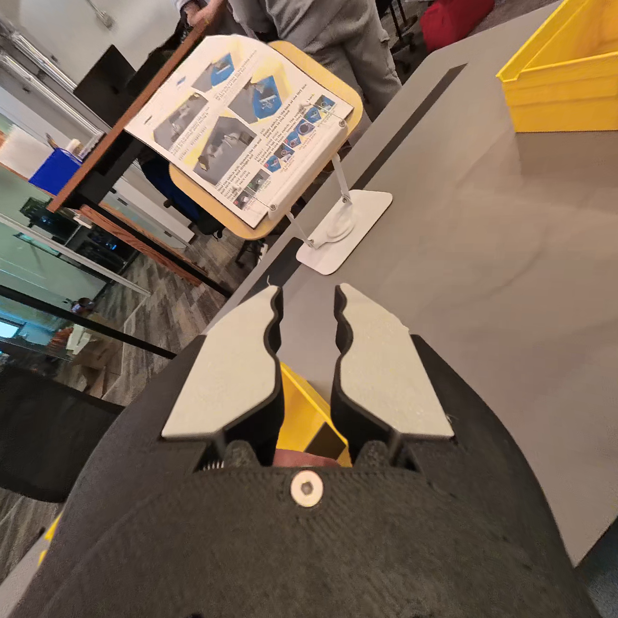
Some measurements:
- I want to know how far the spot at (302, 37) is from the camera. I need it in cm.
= 117.8
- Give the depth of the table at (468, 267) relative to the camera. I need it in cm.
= 37.4
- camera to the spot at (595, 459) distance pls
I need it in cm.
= 22.1
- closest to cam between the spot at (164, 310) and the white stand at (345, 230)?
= white stand at (345, 230)
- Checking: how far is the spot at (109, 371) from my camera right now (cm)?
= 325.4
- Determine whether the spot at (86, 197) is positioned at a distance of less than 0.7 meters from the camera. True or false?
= False.
